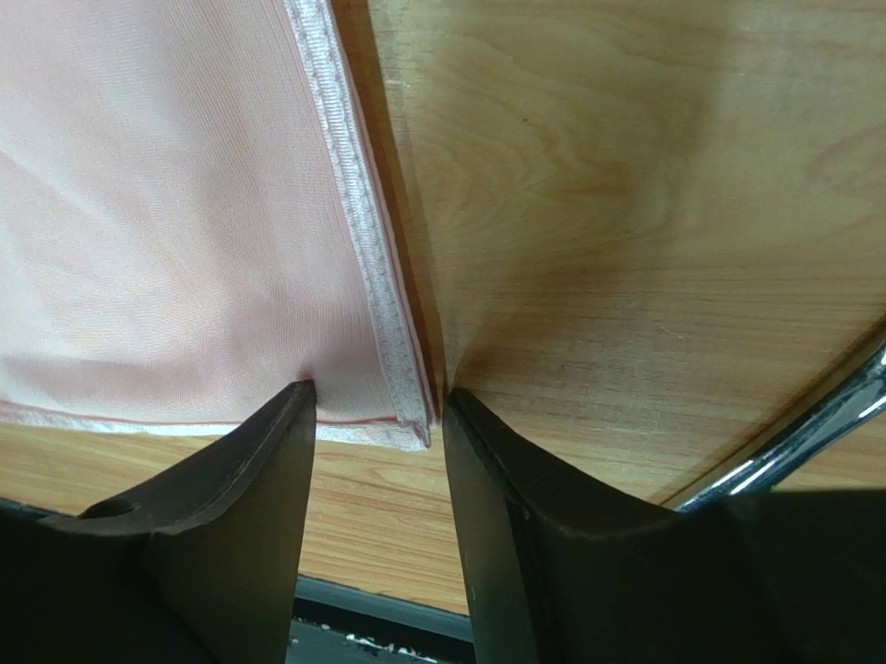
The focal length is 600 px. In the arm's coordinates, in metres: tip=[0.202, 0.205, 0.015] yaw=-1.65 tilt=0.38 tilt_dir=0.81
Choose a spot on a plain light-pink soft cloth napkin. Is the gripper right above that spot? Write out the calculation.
Plain light-pink soft cloth napkin: at (100, 259)
Where the gripper would land: (386, 390)
Gap right in the picture: about -0.081 m
Gap up in the picture: about 0.025 m
Picture right, in the arm's axes = (cos(yaw), sin(yaw)) = (cos(-1.65), sin(-1.65)) = (-0.079, -0.997)
Picture up, in the arm's axes = (-sin(yaw), cos(yaw)) = (0.997, -0.079)
Move = gap right * picture right + gap up * picture up = -0.081 * (-0.079, -0.997) + 0.025 * (0.997, -0.079) = (0.031, 0.079) m
New position = tip + move = (0.202, 0.205) + (0.031, 0.079) = (0.233, 0.284) m
Length of the move = sqrt(0.031^2 + 0.079^2) = 0.085 m
Lined up (within 0.02 m)? 0.085 >= 0.02, so no
